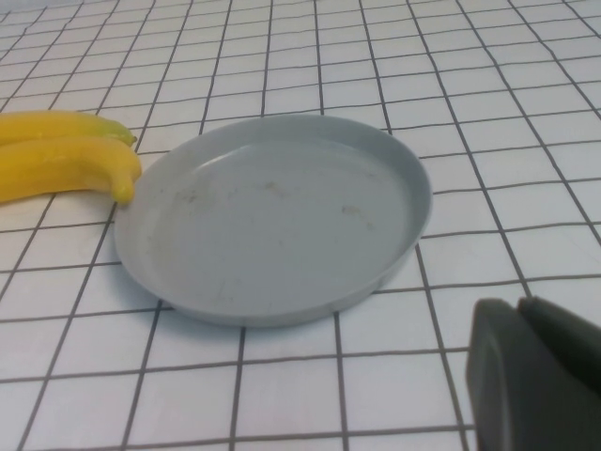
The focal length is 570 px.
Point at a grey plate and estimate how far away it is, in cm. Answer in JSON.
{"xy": [273, 216], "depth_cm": 36.0}
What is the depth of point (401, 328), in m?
0.285
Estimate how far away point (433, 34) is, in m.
0.540
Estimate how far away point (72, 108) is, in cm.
51.6
